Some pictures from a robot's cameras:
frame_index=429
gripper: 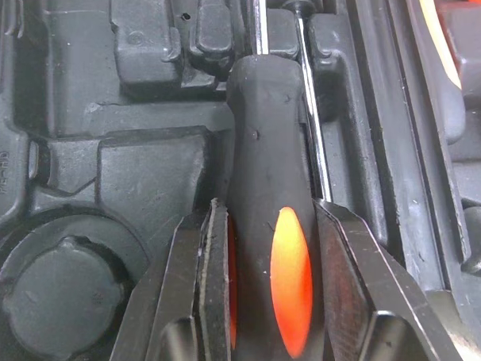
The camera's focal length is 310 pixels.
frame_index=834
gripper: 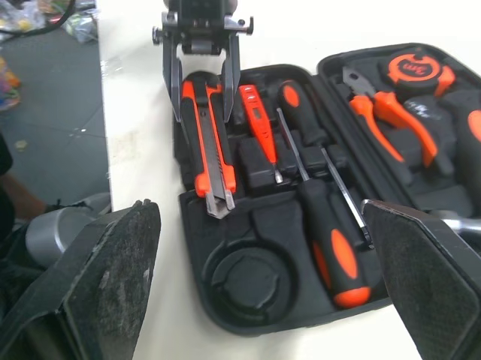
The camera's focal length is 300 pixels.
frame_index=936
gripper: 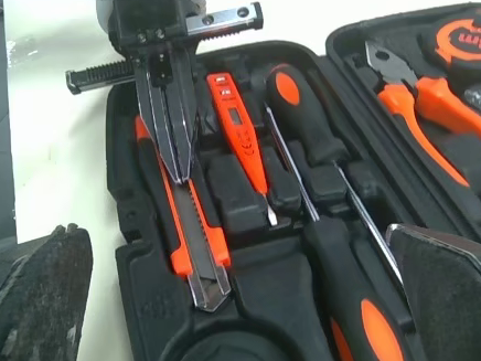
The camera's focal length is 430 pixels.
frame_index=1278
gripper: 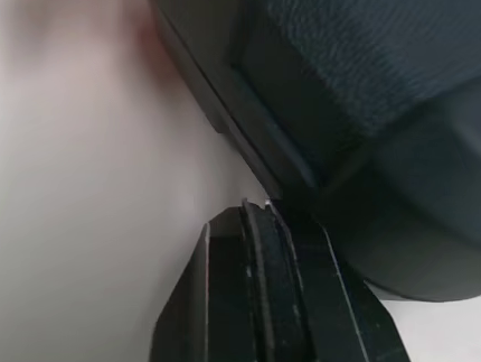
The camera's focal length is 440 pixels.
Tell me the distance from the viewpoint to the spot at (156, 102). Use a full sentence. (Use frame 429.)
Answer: The distance between the lens and the spot at (156, 102) is 123 mm.
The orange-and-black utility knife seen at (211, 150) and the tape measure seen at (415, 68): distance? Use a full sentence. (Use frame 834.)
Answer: The 3D distance between the orange-and-black utility knife seen at (211, 150) and the tape measure seen at (415, 68) comes to 225 mm.
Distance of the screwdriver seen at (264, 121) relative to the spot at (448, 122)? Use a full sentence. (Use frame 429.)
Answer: The direct distance between the spot at (448, 122) and the screwdriver seen at (264, 121) works out to 74 mm.
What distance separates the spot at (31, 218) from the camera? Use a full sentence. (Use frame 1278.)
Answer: The spot at (31, 218) has a depth from the camera of 100 mm.
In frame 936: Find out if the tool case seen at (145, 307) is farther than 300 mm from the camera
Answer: no
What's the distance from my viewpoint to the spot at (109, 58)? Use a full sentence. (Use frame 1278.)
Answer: Along the camera's viewing axis, the spot at (109, 58) is 116 mm out.
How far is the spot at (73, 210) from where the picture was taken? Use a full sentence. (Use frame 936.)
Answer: The spot at (73, 210) has a depth from the camera of 248 mm.
